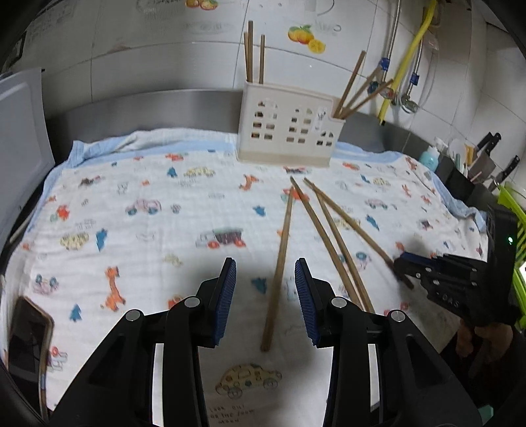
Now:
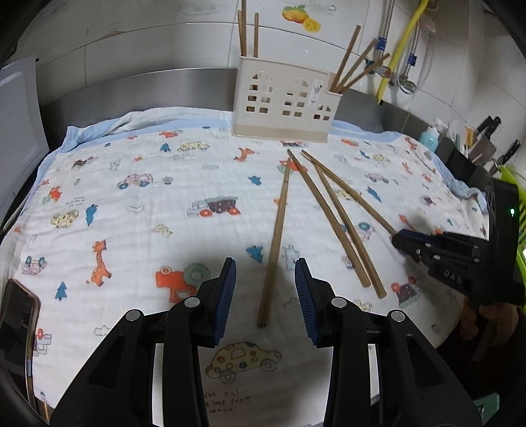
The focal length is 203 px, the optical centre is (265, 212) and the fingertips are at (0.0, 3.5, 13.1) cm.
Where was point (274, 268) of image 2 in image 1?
[277, 298]
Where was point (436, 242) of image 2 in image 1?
[436, 265]
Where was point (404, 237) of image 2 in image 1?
[405, 261]
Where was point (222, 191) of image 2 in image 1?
[229, 222]
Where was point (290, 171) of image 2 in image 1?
[293, 201]
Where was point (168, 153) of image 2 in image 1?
[175, 179]
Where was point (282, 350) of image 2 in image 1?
[282, 370]
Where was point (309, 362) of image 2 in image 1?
[307, 380]
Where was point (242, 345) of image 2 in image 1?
[247, 366]
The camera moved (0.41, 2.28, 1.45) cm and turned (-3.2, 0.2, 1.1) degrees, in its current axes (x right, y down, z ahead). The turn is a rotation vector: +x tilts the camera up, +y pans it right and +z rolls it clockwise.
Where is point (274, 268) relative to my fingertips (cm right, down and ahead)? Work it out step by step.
Same point in image 1: (277, 298)
Lens distortion: too large to triangulate
Estimated depth ≈ 16.7 cm
Right of the camera ≈ 0.8 cm
Down from the camera ≈ 4.8 cm
From the fingertips = (right, down, depth) − fingertips = (0.8, 4.8, 16.7) − (0.0, 3.5, 13.1) = (0.8, 1.3, 3.6) cm
Between the fingers? no
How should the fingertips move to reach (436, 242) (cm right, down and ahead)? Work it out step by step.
Same point in image 1: (436, 265)
Lens distortion: too large to triangulate
Estimated depth ≈ 17.0 cm
Right of the camera ≈ 19.8 cm
Down from the camera ≈ 3.4 cm
From the fingertips = (right, down, depth) − fingertips = (19.8, 3.4, 17.0) − (0.0, 3.5, 13.1) = (19.8, -0.1, 3.9) cm
Between the fingers? no
